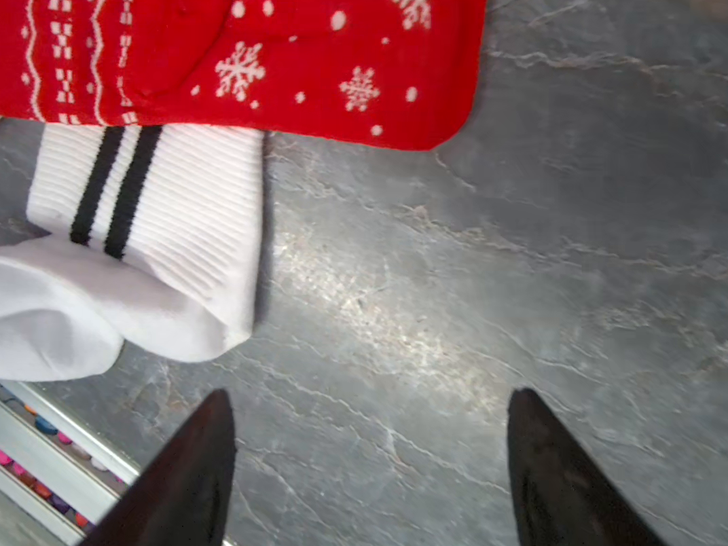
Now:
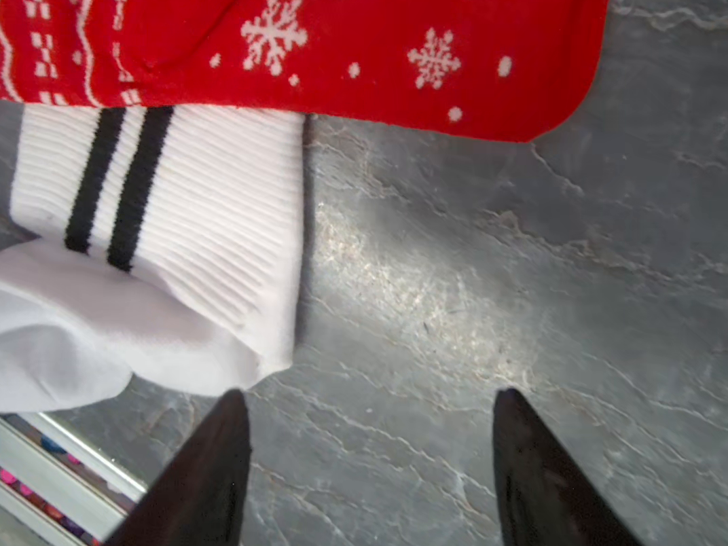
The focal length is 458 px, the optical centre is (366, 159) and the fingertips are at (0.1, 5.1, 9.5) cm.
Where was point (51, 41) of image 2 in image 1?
[71, 75]
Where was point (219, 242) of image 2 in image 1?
[195, 232]
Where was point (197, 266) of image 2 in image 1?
[176, 252]
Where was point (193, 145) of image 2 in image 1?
[177, 156]
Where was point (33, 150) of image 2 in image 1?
[49, 161]
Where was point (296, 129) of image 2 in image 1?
[257, 142]
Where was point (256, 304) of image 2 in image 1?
[222, 281]
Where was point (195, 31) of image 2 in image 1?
[181, 68]
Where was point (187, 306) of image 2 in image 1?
[168, 284]
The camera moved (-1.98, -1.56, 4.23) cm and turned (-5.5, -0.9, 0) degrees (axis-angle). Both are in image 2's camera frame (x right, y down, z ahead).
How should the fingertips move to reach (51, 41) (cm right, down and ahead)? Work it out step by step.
In image 1: (71, 75)
Lens distortion: small
Corrected for the turn = (71, 75) rotated by (5.5, 0.9, 0) degrees = (75, 30)
Parallax in x = 75 − 51 = 24 px
Pixels from centre = 75 − 366 = -291 px
Depth = (focal length × move right − pixels from centre × move ahead) / parallax = (458 × (-1.98) − (-291) × 4.23) / 24 = (-906.84 − (-1230.93)) / 24 = 324.09 / 24 = 13.5 cm
Right of the camera ≈ -9.3 cm
Down from the camera ≈ -3.2 cm
From the fingertips = (right, down, depth) − fingertips = (-9.3, -3.2, 13.5) − (0.1, 5.1, 9.5) = (-9.4, -8.3, 4.0) cm
Is that point where the fingertips would close? no
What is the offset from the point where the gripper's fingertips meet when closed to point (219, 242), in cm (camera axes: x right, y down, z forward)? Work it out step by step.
In image 1: (195, 232)
Lens distortion: small
Corrected for the turn = (195, 232) rotated by (5.5, 0.9, 0) degrees = (205, 187)
Parallax in y = 187 − 242 = -55 px
Pixels from centre = 187 − 159 = 28 px
Depth = (focal length × move down − pixels from centre × move ahead) / parallax = (458 × (-1.56) − 28 × 4.23) / (-55) = (-714.48 − 118.44) / (-55) = -832.92 / (-55) = 15.1 cm
Right of the camera ≈ -4.9 cm
Down from the camera ≈ 2.5 cm
From the fingertips = (right, down, depth) − fingertips = (-4.9, 2.5, 15.1) − (0.1, 5.1, 9.5) = (-5.0, -2.6, 5.6) cm
Is that point where the fingertips would close? no
